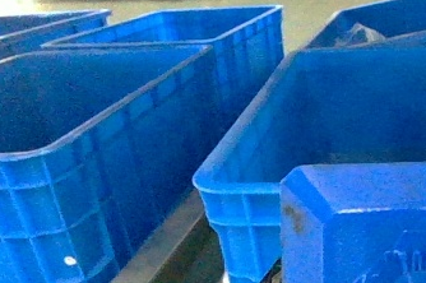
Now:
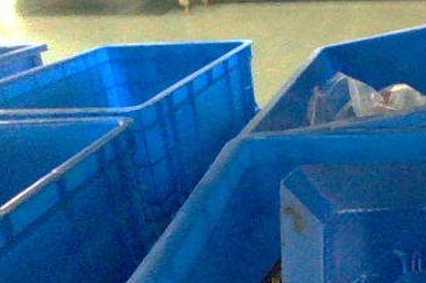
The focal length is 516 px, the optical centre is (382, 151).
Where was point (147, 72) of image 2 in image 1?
[195, 31]
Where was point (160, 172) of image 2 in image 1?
[225, 92]
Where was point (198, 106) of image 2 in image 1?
[248, 49]
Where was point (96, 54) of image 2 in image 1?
[154, 17]
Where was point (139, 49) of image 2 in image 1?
[189, 12]
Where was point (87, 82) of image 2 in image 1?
[149, 38]
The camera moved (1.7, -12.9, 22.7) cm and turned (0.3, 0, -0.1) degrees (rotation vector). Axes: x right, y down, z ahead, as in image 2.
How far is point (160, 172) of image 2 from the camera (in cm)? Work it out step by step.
Same point in image 1: (225, 92)
Lens distortion: small
Without the rotation = (225, 92) rotated by (-0.3, 0, 0.1) degrees = (225, 94)
Parallax in y = 94 - 172 = -78 px
Pixels from centre = 94 - 151 = -57 px
Depth = (focal length × move down - pixels from centre × move ahead) / parallax = (516 × (-12.9) - (-57) × 22.7) / (-78) = (-6656.4 - (-1293.9)) / (-78) = -5362.5 / (-78) = 68.8 cm
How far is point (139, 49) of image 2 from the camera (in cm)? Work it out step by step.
Same point in image 1: (189, 12)
Lens distortion: small
Without the rotation = (189, 12) rotated by (-0.3, 0, 0.1) degrees = (190, 15)
Parallax in x = 190 - 139 = 51 px
Pixels from centre = 190 - 382 = -192 px
Depth = (focal length × move right - pixels from centre × move ahead) / parallax = (516 × 1.7 - (-192) × 22.7) / 51 = (877.2 - (-4358.4)) / 51 = 5235.6 / 51 = 102.7 cm
